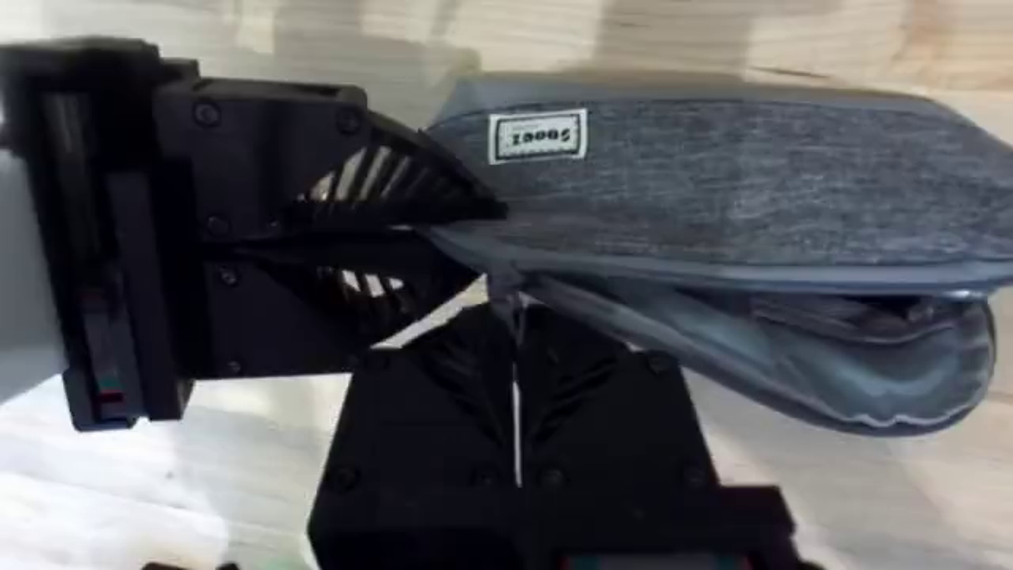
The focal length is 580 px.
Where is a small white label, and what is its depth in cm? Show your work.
Pixel: (532, 135)
Edge pixels: (490, 139), (586, 133)
Span in pixels = sqrt((586 - 490)^2 + (139 - 133)^2) = 96 px
Physical span ≈ 3.6 cm
Distance from the camera = focal length * physical span / span in pixels = 580 * 3.6 / 96 = 21.8 cm
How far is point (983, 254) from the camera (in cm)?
19.3
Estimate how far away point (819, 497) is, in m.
0.313
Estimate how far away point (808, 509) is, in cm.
31.8
